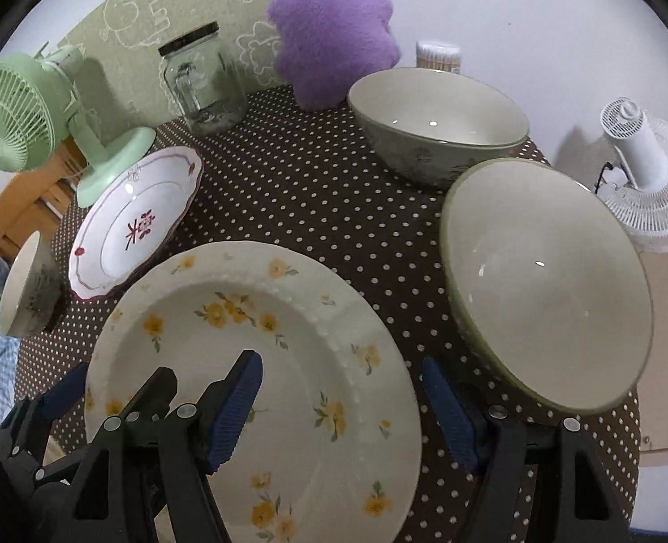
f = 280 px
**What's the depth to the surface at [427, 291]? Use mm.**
159 millimetres

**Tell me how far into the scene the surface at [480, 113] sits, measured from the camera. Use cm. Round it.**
17 centimetres

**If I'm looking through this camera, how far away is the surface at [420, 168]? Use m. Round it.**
0.16 metres

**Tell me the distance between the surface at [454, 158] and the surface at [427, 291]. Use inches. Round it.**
3 inches

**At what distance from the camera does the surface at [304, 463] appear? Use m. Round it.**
0.11 metres

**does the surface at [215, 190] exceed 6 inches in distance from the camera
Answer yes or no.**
Yes

